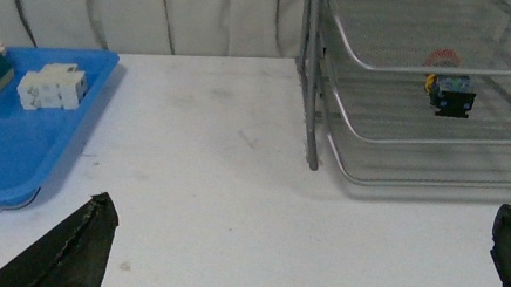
- Is the white block at (53, 89) narrow enough to grasp if the fingers open to 0.061m?
- No
- Right or left? Which way must the white block at (53, 89) be moved for it to appear horizontally centred in the photo?
- Right
